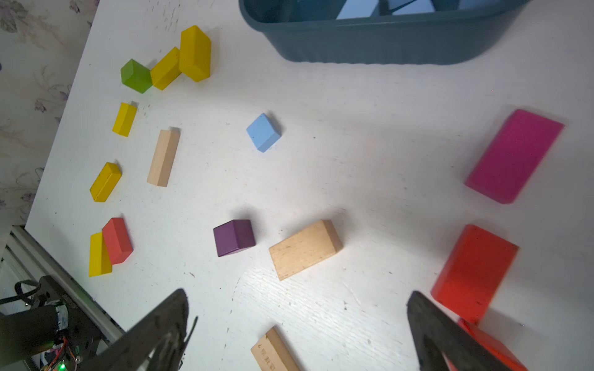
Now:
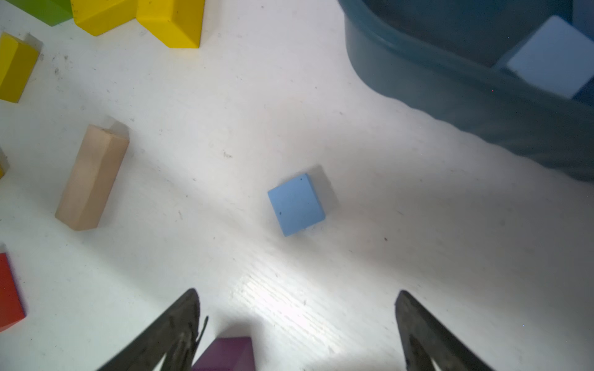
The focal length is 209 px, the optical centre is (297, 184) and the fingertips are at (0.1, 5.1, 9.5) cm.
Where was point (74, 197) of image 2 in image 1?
[155, 168]
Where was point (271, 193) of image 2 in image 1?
[248, 129]
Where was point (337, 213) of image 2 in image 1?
[287, 133]
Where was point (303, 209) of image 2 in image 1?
[266, 134]
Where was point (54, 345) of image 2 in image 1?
[148, 262]
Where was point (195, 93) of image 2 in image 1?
[210, 99]
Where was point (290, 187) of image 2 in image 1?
[258, 123]
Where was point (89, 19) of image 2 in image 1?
[158, 82]
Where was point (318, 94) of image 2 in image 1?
[269, 76]
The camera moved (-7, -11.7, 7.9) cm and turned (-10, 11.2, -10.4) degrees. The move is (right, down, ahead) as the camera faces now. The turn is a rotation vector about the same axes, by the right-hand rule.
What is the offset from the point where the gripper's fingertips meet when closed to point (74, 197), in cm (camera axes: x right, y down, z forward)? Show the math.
Match in image 1: (155, 168)
Lens distortion: small
With the camera's turn undone = (155, 168) rotated by (10, -11.2, 10.4) degrees = (87, 88)
Shift in y = 88 − 197 = -109 px
Pixels from centre = 88 − 184 = -96 px
Depth = (focal length × move down − pixels from centre × move ahead) ÷ shift = (209 × (-11.7) − (-96) × 7.9) ÷ (-109) = (-2445.3 − (-758.4)) ÷ (-109) = -1686.9 ÷ (-109) = 15.5 cm
Right of the camera ≈ -16.7 cm
Down from the camera ≈ 0.9 cm
From the fingertips = (right, down, depth) − fingertips = (-16.7, 0.9, 15.5) − (0.1, 5.1, 9.5) = (-16.8, -4.2, 6.0) cm
Between the fingers? no
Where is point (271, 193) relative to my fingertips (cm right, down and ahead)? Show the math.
Match in image 1: (248, 129)
Lens distortion: small
With the camera's turn undone = (248, 129) rotated by (10, -11.2, 10.4) degrees = (213, 69)
Shift in y = 69 − 193 = -124 px
Pixels from centre = 69 − 184 = -115 px
Depth = (focal length × move down − pixels from centre × move ahead) ÷ shift = (209 × (-11.7) − (-115) × 7.9) ÷ (-124) = (-2445.3 − (-908.5)) ÷ (-124) = -1536.8 ÷ (-124) = 12.4 cm
Right of the camera = (x − centre x) × depth ÷ focal length = (271 − 297) × 12.4 ÷ 209 = -1.5 cm
Down from the camera = (y − centre y) × depth ÷ focal length = (193 − 184) × 12.4 ÷ 209 = 0.5 cm
From the fingertips = (right, down, depth) − fingertips = (-1.5, 0.5, 12.4) − (0.1, 5.1, 9.5) = (-1.6, -4.6, 2.9) cm
Between the fingers? no
